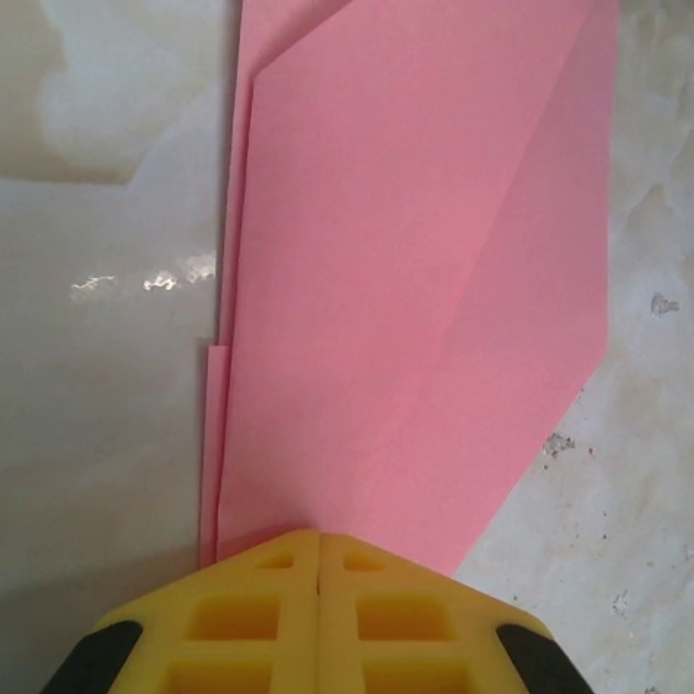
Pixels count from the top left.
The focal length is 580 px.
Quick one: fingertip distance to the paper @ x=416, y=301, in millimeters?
Close to 47 millimeters.
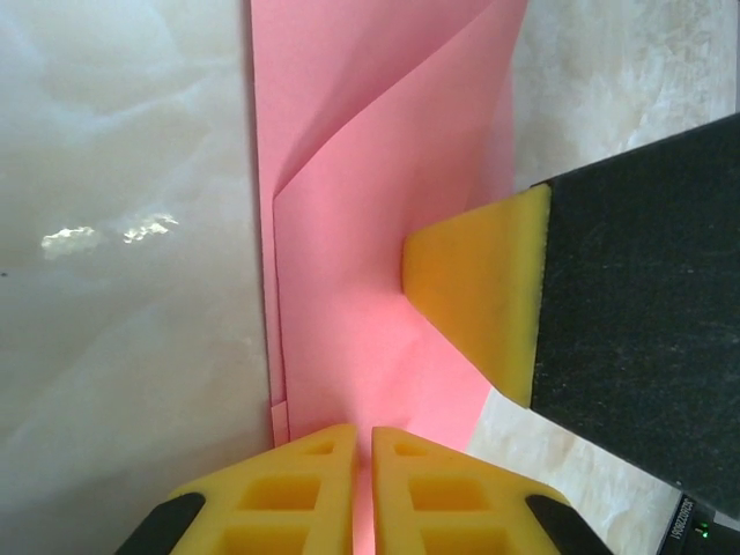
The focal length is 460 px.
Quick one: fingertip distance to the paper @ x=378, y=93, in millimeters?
Close to 77 millimeters.
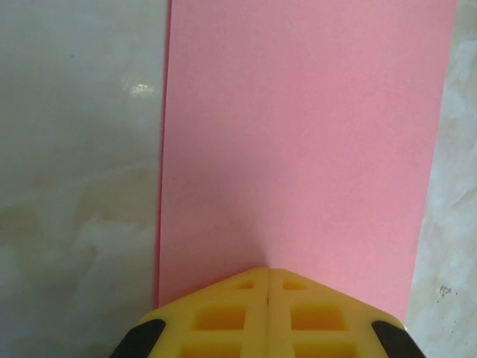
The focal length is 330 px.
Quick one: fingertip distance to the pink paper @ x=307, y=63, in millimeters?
Close to 61 millimeters.
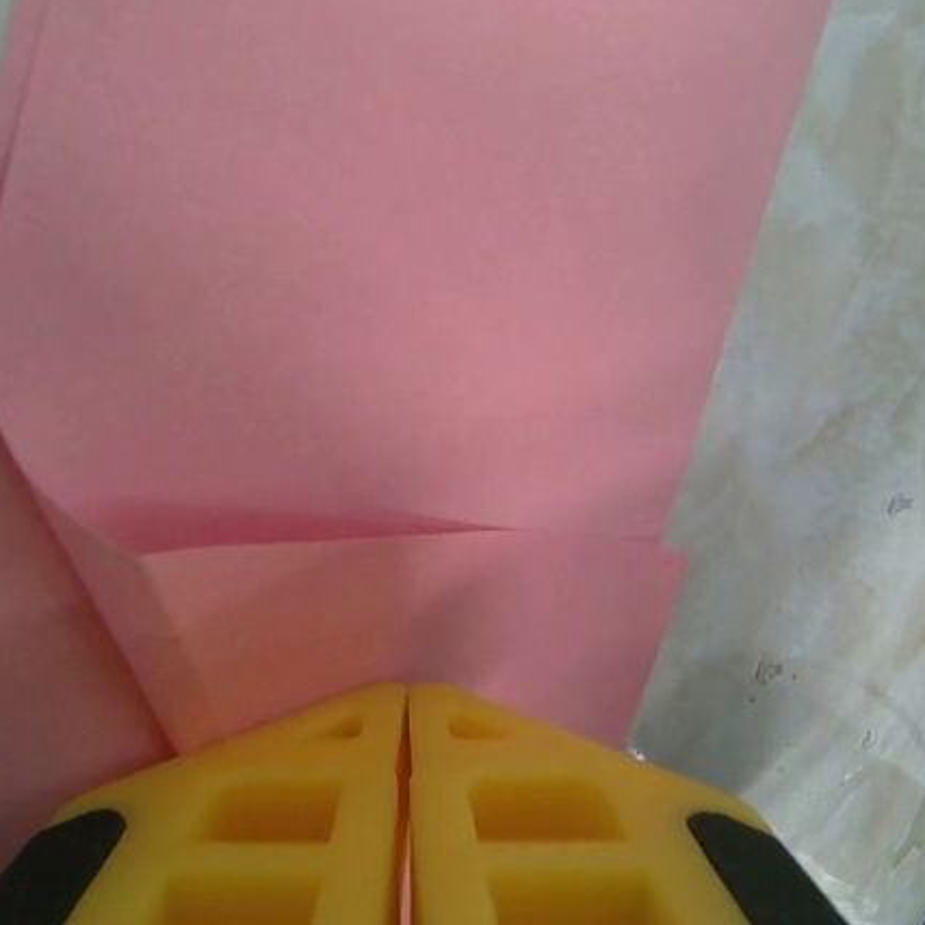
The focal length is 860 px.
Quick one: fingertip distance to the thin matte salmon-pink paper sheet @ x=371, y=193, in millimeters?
Close to 57 millimeters.
